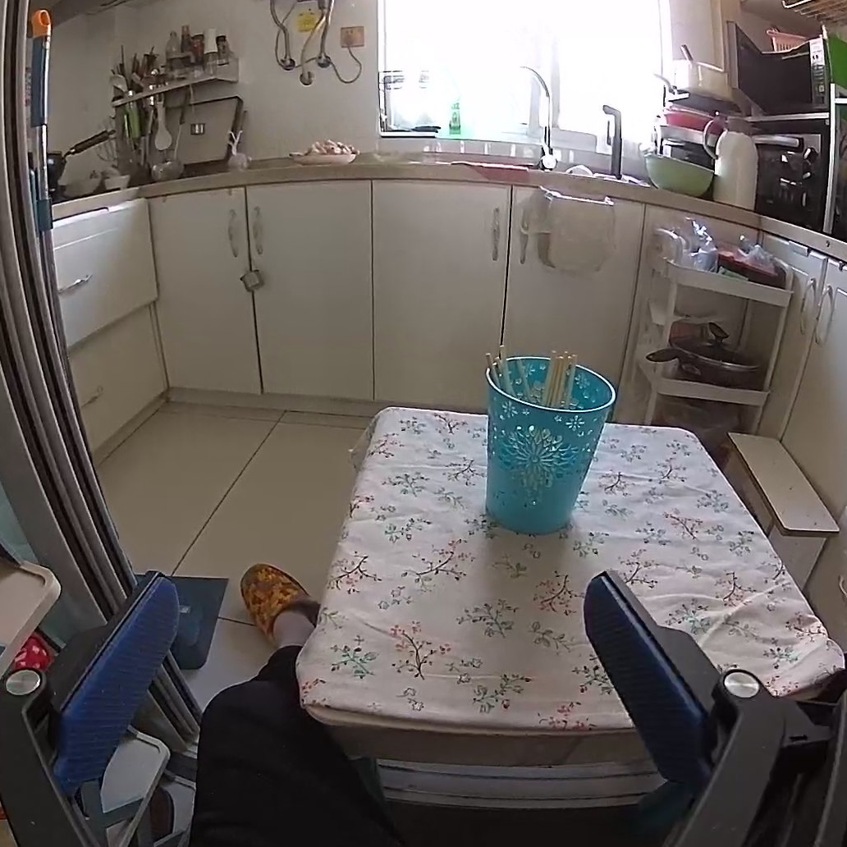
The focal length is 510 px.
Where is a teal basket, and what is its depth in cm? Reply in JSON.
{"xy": [538, 450], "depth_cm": 46.6}
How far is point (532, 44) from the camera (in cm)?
138.4
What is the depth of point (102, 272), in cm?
119.5
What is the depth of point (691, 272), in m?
0.94
